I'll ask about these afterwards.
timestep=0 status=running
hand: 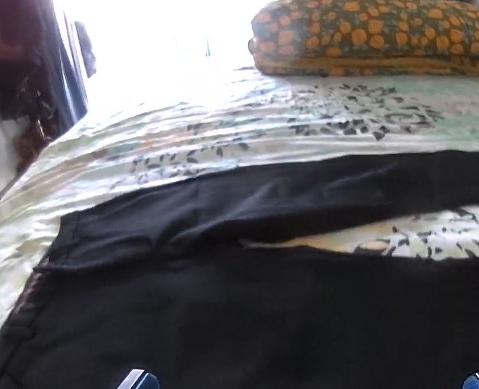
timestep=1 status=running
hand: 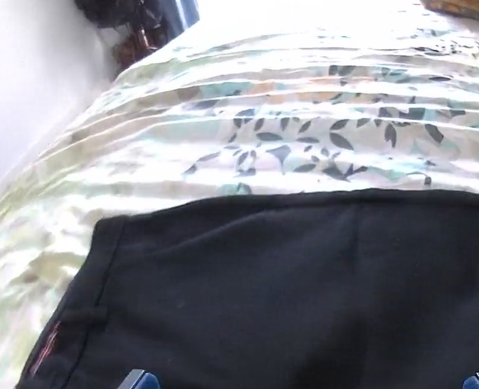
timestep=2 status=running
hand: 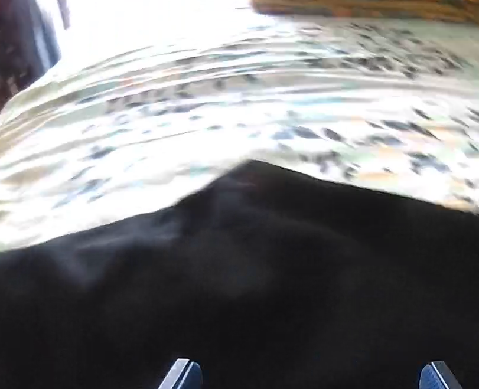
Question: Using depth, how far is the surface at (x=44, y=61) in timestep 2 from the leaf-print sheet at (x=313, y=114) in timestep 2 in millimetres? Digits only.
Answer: 2614

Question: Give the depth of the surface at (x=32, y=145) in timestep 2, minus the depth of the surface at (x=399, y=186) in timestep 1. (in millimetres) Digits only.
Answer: 229

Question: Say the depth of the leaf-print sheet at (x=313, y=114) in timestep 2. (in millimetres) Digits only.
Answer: 409

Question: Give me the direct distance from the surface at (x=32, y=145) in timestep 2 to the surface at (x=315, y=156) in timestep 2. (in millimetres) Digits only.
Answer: 438

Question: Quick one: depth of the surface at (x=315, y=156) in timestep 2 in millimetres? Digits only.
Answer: 331

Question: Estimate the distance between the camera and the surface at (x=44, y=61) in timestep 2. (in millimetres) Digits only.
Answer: 2301

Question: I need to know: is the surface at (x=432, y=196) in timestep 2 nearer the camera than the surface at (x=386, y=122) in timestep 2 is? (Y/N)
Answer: Y

